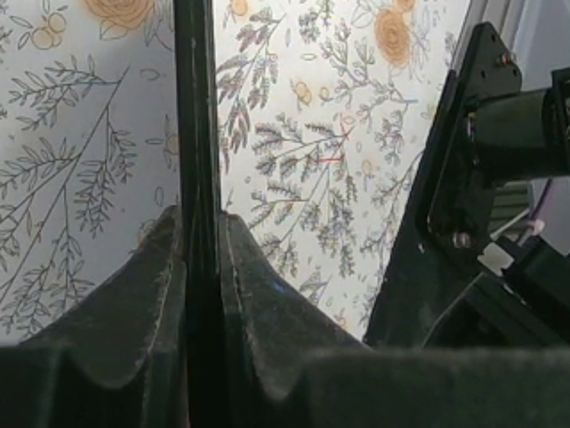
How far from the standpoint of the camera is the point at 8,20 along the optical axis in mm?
256

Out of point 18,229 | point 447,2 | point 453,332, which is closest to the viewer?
point 453,332

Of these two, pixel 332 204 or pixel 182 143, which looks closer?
pixel 182 143

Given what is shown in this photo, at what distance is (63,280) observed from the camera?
0.269 meters

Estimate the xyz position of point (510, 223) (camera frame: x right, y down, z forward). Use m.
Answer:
(0.169, 0.006, 0.550)

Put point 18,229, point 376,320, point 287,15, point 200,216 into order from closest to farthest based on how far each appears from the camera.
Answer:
point 200,216
point 18,229
point 287,15
point 376,320

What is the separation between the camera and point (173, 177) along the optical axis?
0.313 m

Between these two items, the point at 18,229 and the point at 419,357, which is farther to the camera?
the point at 18,229

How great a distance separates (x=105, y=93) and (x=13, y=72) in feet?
0.140

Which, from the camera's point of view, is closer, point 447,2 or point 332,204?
point 332,204

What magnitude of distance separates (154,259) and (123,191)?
0.189m

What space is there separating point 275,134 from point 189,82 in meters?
0.261

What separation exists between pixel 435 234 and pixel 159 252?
1.219 feet

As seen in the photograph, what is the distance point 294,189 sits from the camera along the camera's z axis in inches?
14.76

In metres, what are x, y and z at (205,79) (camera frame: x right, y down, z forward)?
(-0.012, -0.021, 0.106)

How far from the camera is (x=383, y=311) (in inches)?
16.81

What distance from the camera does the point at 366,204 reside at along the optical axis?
421 mm

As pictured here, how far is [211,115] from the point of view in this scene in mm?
107

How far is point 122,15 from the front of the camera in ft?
0.973

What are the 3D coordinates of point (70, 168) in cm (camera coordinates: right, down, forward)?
(-8.6, -1.8, 27.3)

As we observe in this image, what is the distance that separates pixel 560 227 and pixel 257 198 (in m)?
0.371

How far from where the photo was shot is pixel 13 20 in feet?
0.843

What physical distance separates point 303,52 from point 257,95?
0.049 m
